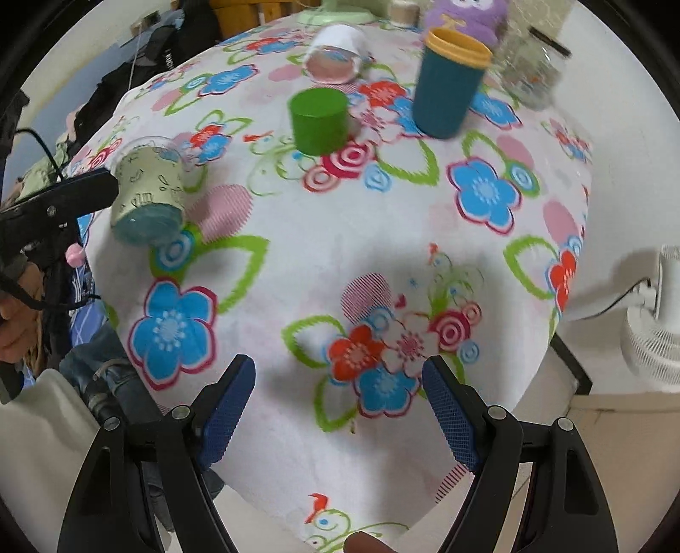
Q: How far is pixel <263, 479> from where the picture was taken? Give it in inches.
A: Pixel <263, 479> sits about 5.6 in away.
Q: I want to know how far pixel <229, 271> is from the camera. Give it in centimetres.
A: Depth: 18.3 cm.
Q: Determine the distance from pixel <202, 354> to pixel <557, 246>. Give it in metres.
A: It's about 0.329 m.
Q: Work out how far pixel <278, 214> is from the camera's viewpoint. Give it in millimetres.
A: Somewhere near 195 mm.
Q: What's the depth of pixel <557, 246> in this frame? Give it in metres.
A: 0.190 m or so.
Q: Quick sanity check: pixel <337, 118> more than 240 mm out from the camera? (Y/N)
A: N.
